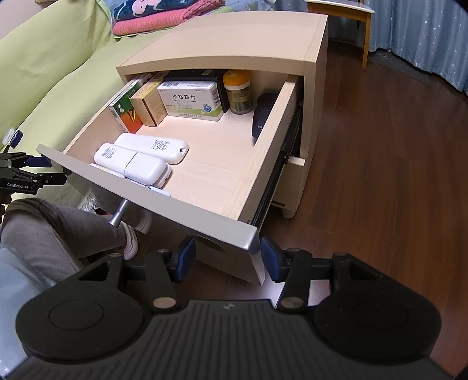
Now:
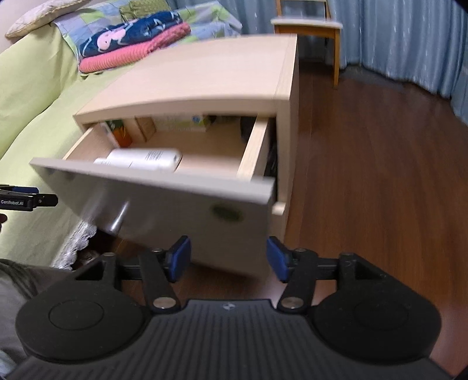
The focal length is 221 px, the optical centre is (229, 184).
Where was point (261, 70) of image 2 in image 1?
[285, 49]
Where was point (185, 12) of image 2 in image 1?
out of view
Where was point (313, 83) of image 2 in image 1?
[342, 64]
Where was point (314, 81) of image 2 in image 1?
[343, 63]
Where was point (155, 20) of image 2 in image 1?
out of view
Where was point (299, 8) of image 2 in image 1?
out of view
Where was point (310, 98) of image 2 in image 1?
[337, 79]
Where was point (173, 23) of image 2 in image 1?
out of view
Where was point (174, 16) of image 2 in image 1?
out of view
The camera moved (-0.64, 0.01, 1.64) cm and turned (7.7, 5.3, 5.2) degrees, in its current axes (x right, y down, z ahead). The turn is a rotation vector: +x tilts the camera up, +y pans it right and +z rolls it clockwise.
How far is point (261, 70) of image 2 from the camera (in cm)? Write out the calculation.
Same point in image 1: (285, 49)
Lens distortion: too large to triangulate
Depth ≈ 27.6 cm
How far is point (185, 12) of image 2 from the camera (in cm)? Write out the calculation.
Same point in image 1: out of view, so can't triangulate
Depth ≈ 118.8 cm
